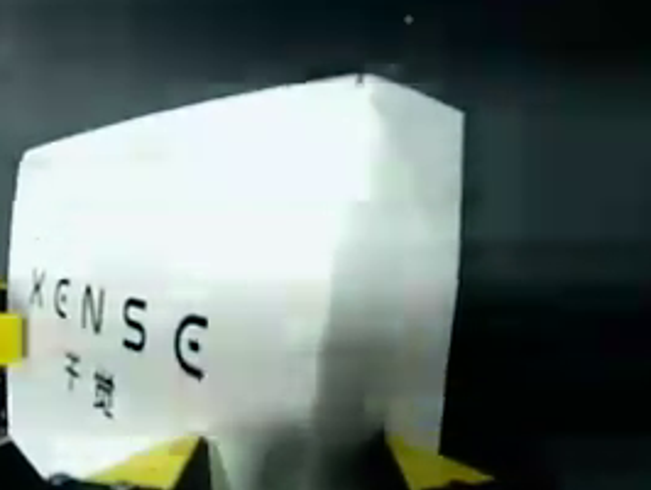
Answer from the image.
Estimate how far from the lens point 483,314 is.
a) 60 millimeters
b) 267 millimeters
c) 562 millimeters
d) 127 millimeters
d)
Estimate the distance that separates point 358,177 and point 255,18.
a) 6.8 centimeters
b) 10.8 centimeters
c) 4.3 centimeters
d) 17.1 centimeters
b)
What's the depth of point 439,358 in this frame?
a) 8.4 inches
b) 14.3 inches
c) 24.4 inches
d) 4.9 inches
d)
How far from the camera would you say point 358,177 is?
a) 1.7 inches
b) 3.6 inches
b)
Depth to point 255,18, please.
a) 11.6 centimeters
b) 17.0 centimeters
b)
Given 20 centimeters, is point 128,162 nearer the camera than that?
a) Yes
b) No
a)
